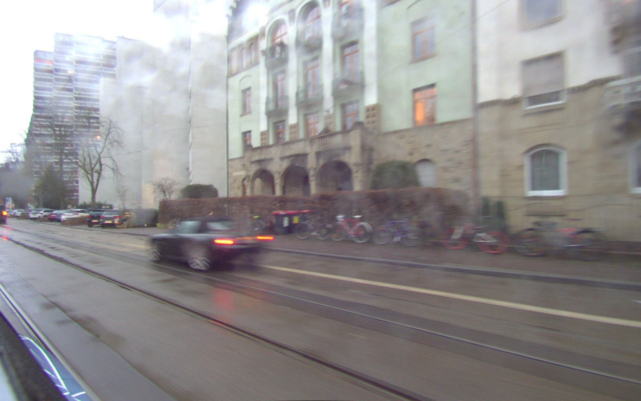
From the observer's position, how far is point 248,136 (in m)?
27.1

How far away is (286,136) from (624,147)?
57.0 ft

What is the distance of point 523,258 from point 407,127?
410 inches

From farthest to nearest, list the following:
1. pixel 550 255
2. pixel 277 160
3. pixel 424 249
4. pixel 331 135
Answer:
pixel 277 160
pixel 331 135
pixel 424 249
pixel 550 255

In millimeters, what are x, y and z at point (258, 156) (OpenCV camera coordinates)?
(-3847, -2789, 22455)

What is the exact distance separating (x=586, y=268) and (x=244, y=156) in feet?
78.0

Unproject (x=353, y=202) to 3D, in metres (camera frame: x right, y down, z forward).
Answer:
(1.47, 0.12, 12.93)

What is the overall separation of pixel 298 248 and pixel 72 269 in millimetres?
6427

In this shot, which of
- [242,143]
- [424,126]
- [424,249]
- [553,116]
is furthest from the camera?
[242,143]

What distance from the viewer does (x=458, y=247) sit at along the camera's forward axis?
32.6 ft

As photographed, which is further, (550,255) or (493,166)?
(493,166)

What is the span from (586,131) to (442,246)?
7972 millimetres

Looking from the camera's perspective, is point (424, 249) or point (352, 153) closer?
point (424, 249)

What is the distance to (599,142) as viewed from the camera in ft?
40.3

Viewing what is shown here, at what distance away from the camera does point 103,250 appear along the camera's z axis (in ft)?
39.5

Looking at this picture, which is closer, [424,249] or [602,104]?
[424,249]

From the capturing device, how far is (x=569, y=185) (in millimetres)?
13200

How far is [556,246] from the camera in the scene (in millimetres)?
8485

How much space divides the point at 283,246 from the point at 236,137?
21830 millimetres

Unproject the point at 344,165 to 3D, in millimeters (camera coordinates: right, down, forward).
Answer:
(1715, -1959, 19628)

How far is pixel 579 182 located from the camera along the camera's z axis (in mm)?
12953

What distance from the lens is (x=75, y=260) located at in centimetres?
958

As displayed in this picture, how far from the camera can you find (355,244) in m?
11.9
